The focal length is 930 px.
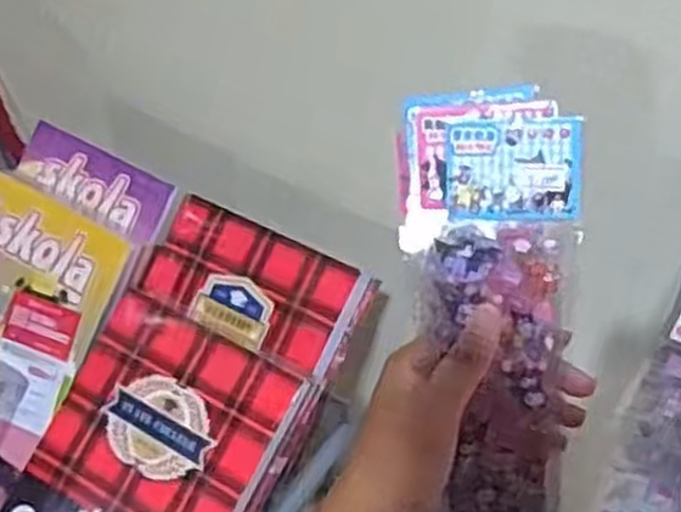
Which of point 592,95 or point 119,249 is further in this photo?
point 119,249

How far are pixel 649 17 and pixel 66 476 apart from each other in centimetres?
54.3

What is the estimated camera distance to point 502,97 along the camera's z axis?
0.421m

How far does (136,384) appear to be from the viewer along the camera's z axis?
74.8 cm

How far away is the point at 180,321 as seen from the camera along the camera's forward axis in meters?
0.773

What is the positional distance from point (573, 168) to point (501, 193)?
34mm

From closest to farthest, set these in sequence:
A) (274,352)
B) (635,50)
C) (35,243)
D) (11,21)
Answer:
(635,50)
(274,352)
(35,243)
(11,21)

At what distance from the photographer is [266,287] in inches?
30.55

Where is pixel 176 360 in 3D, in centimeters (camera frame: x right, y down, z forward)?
(-13.1, 8.4, 76.5)

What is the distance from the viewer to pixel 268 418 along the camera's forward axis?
0.703 m

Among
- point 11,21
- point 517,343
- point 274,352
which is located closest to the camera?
point 517,343

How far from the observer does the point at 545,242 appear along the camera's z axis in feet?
1.387

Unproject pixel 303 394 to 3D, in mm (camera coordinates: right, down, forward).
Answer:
(-27, 105, 708)

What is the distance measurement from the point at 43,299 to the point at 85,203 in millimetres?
92

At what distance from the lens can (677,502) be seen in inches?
18.71

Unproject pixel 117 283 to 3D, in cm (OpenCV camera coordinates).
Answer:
(-18.2, 2.3, 78.6)

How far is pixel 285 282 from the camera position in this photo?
2.548 ft

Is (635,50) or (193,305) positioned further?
(193,305)

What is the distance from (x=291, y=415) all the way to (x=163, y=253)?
199 millimetres

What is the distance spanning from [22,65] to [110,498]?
0.549m

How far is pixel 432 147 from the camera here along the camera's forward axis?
1.372ft

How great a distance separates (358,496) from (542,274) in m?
0.131

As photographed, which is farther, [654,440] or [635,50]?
[635,50]
